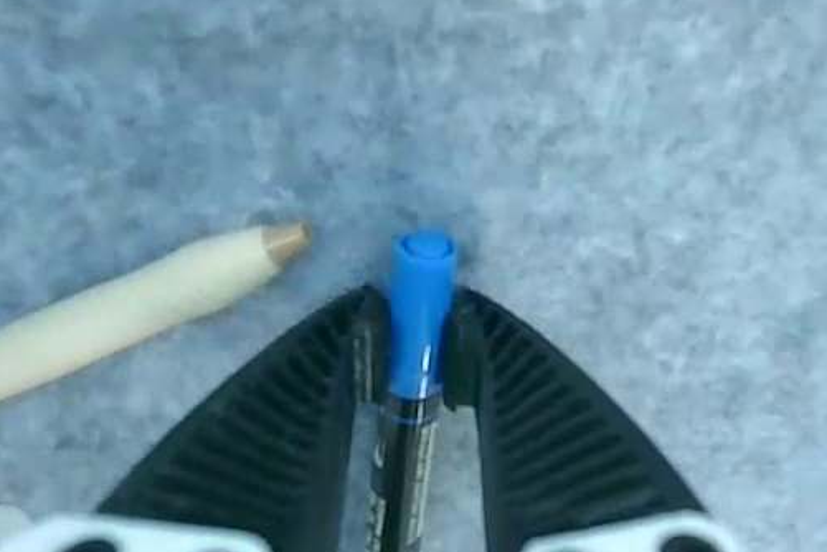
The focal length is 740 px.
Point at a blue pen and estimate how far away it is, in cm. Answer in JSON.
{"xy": [423, 285], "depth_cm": 10.9}
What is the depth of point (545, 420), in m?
0.092
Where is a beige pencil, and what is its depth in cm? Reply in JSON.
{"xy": [116, 318], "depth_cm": 11.3}
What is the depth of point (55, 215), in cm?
11.3
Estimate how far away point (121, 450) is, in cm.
13.9
